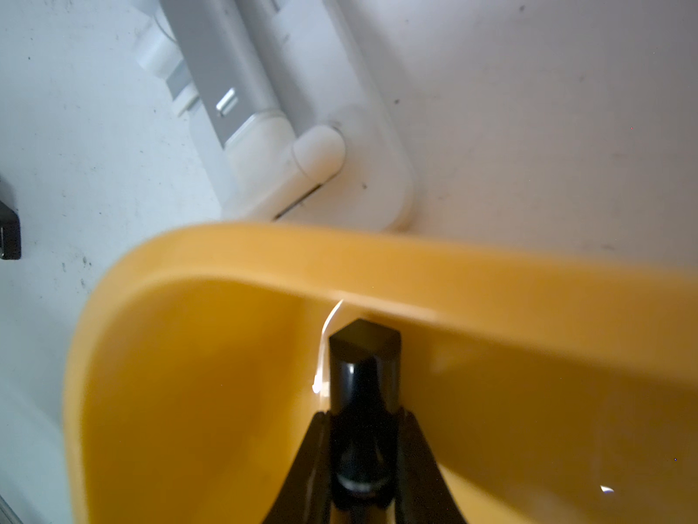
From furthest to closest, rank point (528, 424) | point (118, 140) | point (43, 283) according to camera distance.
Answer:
point (43, 283) → point (118, 140) → point (528, 424)

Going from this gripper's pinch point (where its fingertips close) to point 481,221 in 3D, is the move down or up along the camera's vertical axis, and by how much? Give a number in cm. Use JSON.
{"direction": "up", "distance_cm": 6.0}

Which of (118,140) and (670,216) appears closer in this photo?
(670,216)

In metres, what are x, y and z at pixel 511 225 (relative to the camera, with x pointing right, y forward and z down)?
(0.042, 0.074, -0.009)

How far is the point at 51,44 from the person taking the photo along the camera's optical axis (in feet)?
0.51

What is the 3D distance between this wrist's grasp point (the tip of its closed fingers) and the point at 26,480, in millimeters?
390

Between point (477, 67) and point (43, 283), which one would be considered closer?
point (477, 67)

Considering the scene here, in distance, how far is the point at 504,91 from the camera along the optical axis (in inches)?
2.76

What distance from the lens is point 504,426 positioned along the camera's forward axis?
8.4 cm

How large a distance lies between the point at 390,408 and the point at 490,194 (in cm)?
5.9

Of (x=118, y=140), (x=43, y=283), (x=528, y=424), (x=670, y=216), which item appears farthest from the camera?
(x=43, y=283)

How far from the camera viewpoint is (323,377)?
10.5cm

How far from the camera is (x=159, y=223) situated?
0.14 metres

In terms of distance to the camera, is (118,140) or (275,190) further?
(118,140)

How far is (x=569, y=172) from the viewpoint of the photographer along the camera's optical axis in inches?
2.64

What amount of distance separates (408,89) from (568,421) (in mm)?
93

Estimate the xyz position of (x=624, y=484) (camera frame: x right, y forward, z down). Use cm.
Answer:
(7.0, 7.2, 5.2)

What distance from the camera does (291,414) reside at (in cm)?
10.4

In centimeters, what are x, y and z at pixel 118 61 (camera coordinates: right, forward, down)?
(-10.4, 13.5, -8.4)

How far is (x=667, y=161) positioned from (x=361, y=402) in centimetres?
8.5

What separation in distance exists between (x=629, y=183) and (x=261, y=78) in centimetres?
9.1

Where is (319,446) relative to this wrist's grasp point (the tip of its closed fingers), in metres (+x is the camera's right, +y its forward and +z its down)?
(-0.011, -0.019, -0.005)

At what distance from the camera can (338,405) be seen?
78mm

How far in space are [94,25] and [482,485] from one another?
0.770ft

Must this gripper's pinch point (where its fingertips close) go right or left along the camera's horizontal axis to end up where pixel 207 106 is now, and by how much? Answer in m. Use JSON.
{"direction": "left", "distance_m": 0.044}

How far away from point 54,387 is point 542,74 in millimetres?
332

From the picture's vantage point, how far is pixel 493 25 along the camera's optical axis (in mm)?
69
